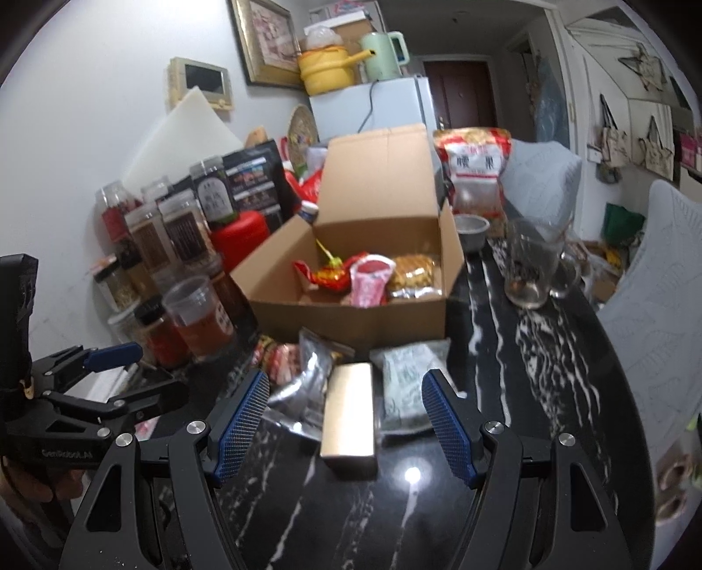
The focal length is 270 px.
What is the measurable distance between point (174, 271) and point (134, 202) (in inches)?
7.23

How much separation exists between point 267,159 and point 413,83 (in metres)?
0.796

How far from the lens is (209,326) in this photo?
1.141 ft

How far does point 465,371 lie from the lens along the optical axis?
274 mm

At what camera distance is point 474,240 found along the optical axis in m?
0.442

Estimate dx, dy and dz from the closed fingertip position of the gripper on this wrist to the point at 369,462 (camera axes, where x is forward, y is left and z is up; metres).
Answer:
(0.066, -0.019, -0.099)

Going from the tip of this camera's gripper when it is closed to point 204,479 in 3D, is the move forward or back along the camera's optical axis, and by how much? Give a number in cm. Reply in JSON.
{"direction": "back", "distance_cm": 7.4}

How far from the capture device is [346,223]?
1.566 feet

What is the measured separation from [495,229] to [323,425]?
0.514 m

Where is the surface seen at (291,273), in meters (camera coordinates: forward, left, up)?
(0.427, 0.086, 0.041)

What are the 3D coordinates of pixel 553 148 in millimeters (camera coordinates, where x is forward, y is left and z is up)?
(522, -609, 444)

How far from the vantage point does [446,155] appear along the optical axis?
0.481 metres

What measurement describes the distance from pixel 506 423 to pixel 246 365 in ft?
1.077

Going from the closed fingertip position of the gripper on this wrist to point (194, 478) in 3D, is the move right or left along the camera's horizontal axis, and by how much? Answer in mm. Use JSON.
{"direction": "left", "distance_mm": 43}

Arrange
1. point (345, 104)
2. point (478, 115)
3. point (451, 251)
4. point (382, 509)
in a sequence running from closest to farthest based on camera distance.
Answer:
point (382, 509) < point (451, 251) < point (345, 104) < point (478, 115)

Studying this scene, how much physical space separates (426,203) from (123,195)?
1.767 feet

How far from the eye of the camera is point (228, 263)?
0.415m

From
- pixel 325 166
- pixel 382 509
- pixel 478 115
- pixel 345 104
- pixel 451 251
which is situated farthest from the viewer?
pixel 478 115

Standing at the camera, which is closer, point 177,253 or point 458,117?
point 177,253

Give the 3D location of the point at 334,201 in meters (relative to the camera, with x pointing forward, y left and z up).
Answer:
(0.496, 0.020, 0.188)

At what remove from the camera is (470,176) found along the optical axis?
0.465 meters

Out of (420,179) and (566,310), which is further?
(420,179)

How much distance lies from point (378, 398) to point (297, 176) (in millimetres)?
673

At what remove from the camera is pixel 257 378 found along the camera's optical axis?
10.7 cm

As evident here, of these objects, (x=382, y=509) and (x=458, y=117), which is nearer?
(x=382, y=509)

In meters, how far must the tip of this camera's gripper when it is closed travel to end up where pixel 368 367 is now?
0.137

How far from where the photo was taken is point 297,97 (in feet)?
3.203
